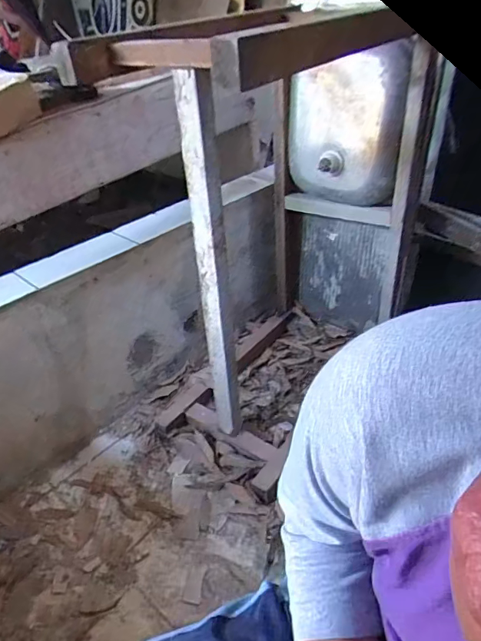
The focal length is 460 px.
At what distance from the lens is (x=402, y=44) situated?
1163mm

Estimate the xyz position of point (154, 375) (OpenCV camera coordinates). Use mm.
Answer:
(-290, 184, 1534)

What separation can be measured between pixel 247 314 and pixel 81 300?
2.556ft

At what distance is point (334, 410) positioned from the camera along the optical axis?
0.237 metres

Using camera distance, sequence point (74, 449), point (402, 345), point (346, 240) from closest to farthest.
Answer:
point (402, 345)
point (74, 449)
point (346, 240)

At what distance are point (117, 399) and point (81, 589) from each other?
0.539 m

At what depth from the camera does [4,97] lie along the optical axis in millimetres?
1263

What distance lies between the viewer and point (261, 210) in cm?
161.1

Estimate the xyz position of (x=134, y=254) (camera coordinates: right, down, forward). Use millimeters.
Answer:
(-306, -190, 1323)

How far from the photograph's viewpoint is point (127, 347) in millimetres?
1412

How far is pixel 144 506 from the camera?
1.235m

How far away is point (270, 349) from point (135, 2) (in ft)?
6.567

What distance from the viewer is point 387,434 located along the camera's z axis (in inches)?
8.36

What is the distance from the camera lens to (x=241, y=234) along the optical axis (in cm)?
168.1

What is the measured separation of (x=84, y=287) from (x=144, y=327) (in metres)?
0.252

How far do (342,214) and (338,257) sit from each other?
22.8 centimetres

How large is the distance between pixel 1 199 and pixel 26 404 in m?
0.542

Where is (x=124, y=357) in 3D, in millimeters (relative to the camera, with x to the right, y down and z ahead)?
(-361, 116, 1419)

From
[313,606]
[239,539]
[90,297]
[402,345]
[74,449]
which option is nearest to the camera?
[402,345]

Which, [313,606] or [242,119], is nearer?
[313,606]

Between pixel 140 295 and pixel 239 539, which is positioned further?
pixel 140 295

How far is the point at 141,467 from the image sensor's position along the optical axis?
4.354 ft

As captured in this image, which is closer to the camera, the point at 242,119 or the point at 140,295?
the point at 140,295
